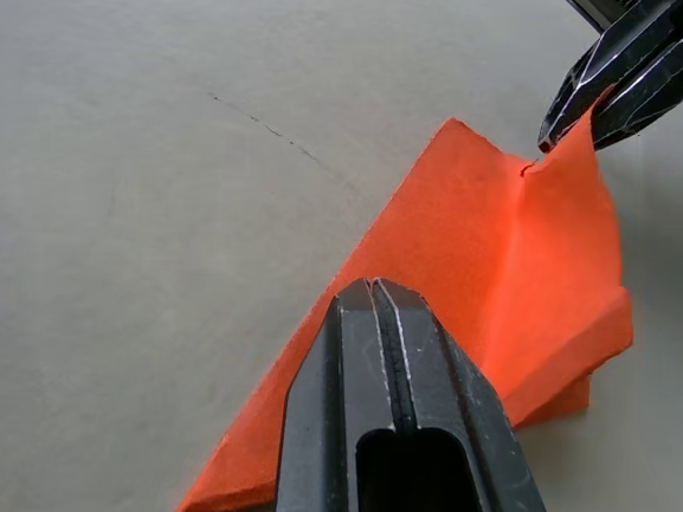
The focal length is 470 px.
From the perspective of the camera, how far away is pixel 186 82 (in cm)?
12.3

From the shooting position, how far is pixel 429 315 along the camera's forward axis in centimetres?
7.5

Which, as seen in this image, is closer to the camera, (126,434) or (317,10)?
(126,434)

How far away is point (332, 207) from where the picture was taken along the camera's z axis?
120 mm

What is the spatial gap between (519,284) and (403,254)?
0.108ft

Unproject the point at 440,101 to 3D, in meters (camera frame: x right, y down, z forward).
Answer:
(0.036, -0.057, 0.173)

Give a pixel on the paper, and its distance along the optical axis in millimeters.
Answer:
[513,267], 130 millimeters

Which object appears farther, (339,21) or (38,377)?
(339,21)

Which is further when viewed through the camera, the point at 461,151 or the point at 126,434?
the point at 461,151

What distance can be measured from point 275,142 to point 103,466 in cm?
8.6

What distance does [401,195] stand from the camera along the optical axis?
0.436 feet

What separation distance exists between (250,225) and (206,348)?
0.105ft

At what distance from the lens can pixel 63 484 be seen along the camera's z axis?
2.57 inches

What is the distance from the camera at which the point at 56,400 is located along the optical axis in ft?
0.23

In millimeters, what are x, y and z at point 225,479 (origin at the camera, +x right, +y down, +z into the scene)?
(-19, 36, 75)

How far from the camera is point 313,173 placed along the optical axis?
124 millimetres

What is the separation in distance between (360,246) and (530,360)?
4.7 centimetres

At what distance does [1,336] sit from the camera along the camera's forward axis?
7.3cm
